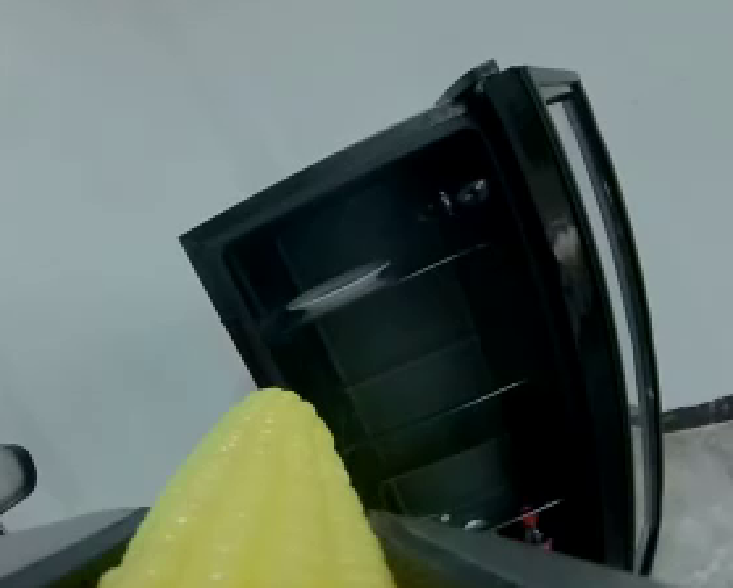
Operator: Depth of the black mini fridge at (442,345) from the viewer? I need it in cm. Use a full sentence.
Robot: The black mini fridge at (442,345) is at a depth of 77.4 cm.
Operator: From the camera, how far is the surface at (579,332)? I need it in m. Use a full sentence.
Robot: From where the picture was taken, the surface at (579,332) is about 0.433 m away.
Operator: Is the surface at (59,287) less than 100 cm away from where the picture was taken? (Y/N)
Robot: Y
